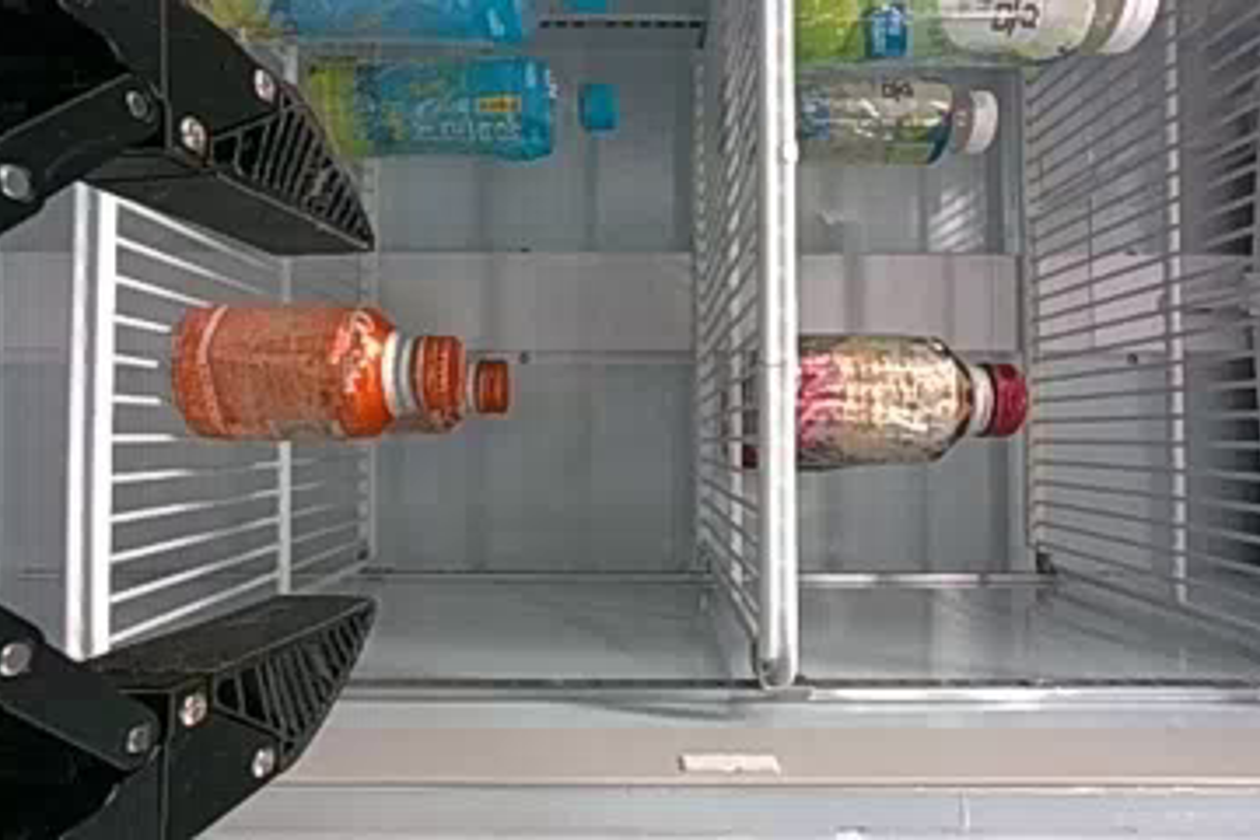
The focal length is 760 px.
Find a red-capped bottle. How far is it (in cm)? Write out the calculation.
Position in the image: (883, 400)
Edges: (911, 337), (911, 460)
Size in the image = 460 − 337 = 123 px
Physical size ≈ 6.0 cm
Distance from the camera = focal length × physical size ÷ size in the image = 760 × 6.0 ÷ 123 = 37.1 cm
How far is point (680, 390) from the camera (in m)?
0.67
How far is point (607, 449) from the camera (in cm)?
66.7
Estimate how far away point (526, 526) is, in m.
0.66
